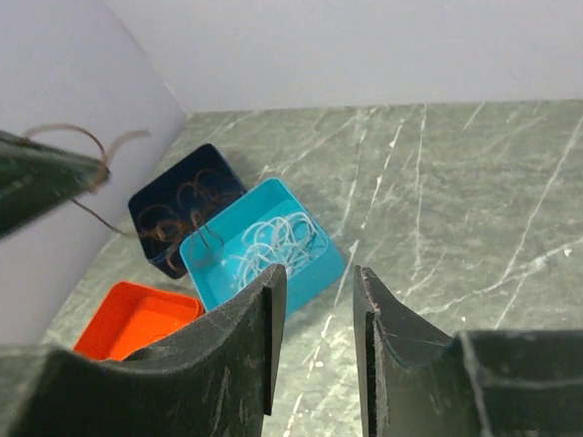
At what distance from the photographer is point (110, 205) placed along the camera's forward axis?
0.871 m

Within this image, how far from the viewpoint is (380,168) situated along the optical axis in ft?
2.143

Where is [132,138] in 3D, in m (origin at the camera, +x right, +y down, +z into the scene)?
(-0.317, -0.161, 0.904)

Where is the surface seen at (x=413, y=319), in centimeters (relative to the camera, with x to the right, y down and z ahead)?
(2.7, 2.2, 9.2)

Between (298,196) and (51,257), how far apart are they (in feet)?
1.472

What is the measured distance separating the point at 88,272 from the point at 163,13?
48.3 centimetres

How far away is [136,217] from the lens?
2.525ft

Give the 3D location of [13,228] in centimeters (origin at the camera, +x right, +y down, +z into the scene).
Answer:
(-16.9, 0.6, 27.9)

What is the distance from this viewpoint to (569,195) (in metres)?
0.494

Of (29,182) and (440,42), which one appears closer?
(29,182)

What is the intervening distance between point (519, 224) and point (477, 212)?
5.6 centimetres

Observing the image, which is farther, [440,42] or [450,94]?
[450,94]

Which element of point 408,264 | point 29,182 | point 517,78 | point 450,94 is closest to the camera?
point 29,182

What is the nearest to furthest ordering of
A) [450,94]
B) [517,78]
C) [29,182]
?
[29,182] → [517,78] → [450,94]

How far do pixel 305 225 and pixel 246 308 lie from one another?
0.541 m

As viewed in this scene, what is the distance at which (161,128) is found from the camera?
957 millimetres

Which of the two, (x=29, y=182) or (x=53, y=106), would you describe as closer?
(x=29, y=182)

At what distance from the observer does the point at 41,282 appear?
30.55 inches

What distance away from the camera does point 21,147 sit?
0.269 m

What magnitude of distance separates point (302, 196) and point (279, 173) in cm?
8.0

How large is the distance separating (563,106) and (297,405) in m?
0.537

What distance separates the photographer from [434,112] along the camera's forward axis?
2.205ft

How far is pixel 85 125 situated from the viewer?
82.4 centimetres
